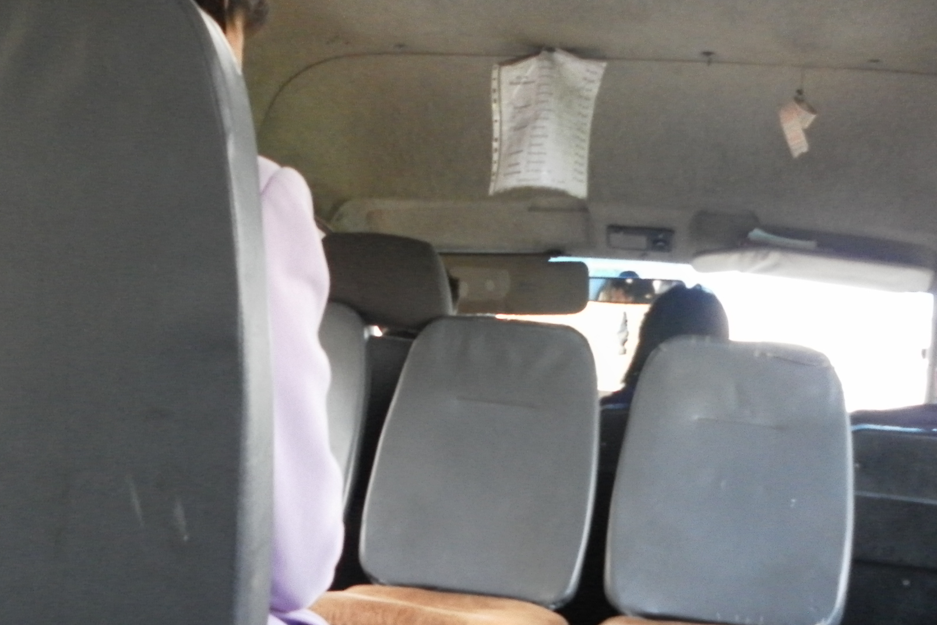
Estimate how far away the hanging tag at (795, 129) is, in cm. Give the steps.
Endpoints: (789, 100), (808, 150)
True size ≈ 11.1 cm
Size in pixels = √((808 − 789)² + (150 − 100)²) = 53 px
Focal length ≈ 1220 px
Distance from the camera = focal length × true size / size in pixels = 1220 × 11.1 / 53 = 255.5 cm
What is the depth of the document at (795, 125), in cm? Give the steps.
Endpoints: (789, 100), (807, 152)
True size ≈ 11.5 cm
Size in pixels = √((807 − 789)² + (152 − 100)²) = 55 px
Distance from the camera = focal length × true size / size in pixels = 1220 × 11.5 / 55 = 255.1 cm
